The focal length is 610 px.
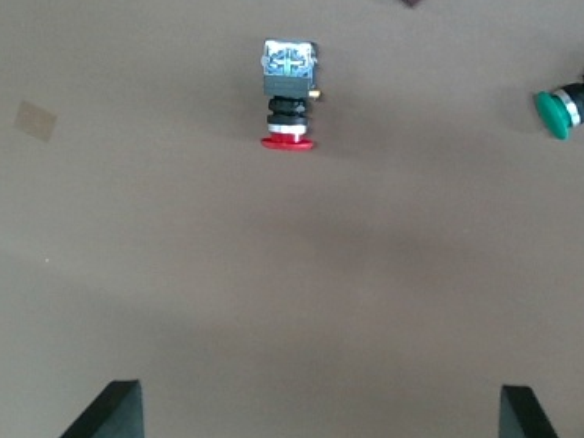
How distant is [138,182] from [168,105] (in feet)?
0.22

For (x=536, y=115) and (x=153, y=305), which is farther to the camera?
(x=153, y=305)

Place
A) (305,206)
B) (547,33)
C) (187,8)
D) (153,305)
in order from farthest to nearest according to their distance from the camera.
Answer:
1. (153,305)
2. (305,206)
3. (187,8)
4. (547,33)

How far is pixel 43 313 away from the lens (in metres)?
0.55

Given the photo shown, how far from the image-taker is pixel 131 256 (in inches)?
20.41

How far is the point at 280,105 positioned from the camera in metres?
0.43

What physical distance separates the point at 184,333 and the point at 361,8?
303mm

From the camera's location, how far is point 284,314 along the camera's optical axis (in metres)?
0.51

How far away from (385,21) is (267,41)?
0.09 m

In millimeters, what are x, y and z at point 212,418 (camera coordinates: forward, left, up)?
(556, 68, -174)

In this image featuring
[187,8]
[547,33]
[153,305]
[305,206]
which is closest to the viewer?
[547,33]

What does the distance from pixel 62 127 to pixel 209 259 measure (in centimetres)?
15.4

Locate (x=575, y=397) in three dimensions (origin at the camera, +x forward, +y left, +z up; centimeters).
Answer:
(49.7, -23.9, -15.2)

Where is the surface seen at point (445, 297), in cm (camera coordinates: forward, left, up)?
(48.7, -12.4, -6.4)

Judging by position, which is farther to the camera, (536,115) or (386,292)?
(386,292)

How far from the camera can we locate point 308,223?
0.48m

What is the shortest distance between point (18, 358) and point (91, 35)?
29.0 centimetres

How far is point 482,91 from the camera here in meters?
0.43

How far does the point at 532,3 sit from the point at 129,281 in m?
0.39

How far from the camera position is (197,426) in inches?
22.07

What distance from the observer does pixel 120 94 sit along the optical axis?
477 millimetres

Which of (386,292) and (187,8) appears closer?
(187,8)

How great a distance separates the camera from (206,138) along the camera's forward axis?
477mm
